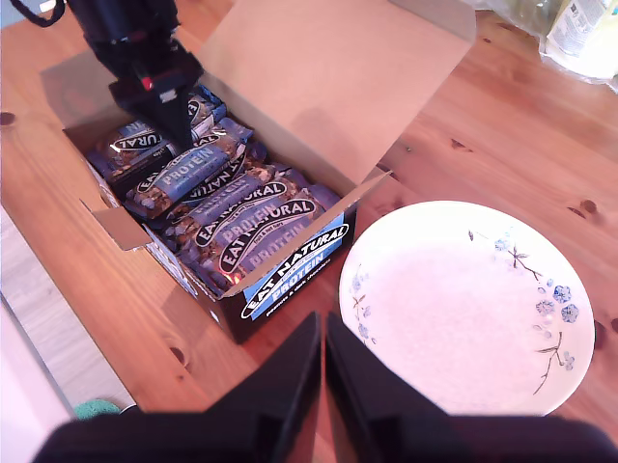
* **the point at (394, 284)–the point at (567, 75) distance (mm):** 395
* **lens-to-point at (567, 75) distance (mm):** 560
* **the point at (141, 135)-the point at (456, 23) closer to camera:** point at (456, 23)
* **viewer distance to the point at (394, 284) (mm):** 383
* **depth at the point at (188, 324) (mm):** 375
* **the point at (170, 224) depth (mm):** 376
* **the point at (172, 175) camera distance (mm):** 393
